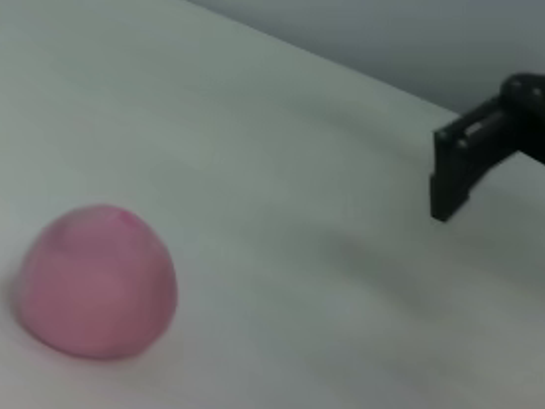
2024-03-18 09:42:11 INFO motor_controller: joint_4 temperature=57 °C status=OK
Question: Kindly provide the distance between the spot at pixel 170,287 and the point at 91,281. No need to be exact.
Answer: 38mm

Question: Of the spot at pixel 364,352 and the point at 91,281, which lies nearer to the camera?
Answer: the point at 91,281

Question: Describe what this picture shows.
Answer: A rounded pink object sits on a pale surface, with a black gripper part reaching in from the right.

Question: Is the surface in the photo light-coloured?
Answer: Yes, it is.

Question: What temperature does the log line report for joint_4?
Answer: 57 °C

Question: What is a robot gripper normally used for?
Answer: It is used for grasping and moving objects.

